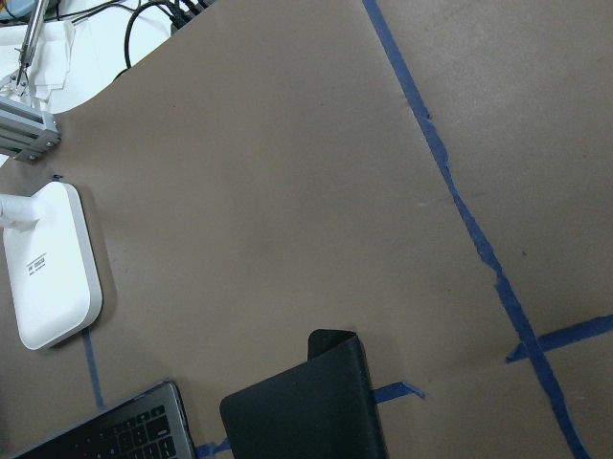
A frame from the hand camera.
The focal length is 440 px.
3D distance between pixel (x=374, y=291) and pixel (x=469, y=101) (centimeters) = 16
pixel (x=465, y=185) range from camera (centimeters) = 32
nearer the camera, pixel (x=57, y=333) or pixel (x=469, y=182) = pixel (x=469, y=182)
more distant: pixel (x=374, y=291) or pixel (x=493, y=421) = pixel (x=374, y=291)
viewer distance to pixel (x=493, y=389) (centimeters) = 29
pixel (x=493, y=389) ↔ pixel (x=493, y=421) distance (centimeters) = 2
